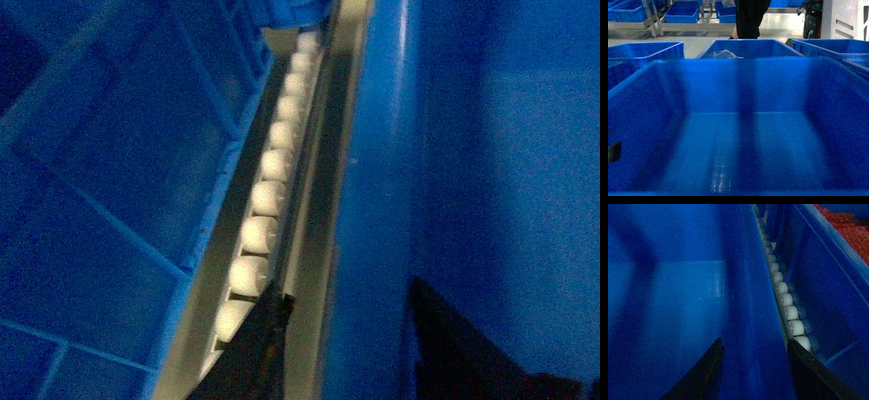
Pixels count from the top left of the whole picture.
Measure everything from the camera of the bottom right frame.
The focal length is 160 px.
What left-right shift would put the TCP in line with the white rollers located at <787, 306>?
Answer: From here, 8.4 cm right.
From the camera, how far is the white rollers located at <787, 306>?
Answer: The white rollers located at <787, 306> sits about 34.2 cm away.
